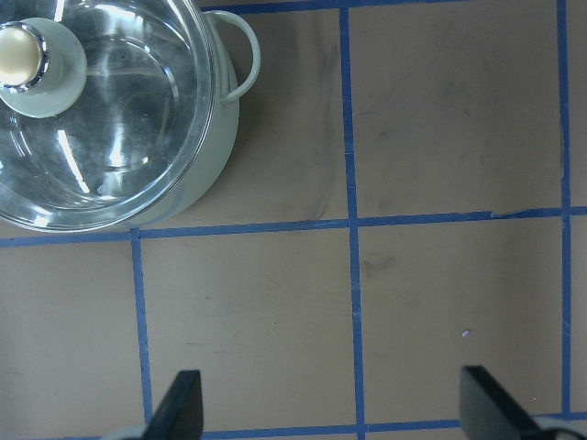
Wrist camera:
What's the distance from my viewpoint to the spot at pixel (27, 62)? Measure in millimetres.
~272 millimetres
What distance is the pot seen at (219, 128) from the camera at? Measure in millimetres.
~366 millimetres
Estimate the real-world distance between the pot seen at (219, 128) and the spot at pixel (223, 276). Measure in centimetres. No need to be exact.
~18 centimetres
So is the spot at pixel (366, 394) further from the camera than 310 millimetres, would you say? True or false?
true
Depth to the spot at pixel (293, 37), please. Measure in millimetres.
~456 millimetres
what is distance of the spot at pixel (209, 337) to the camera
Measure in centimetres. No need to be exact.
~48 centimetres
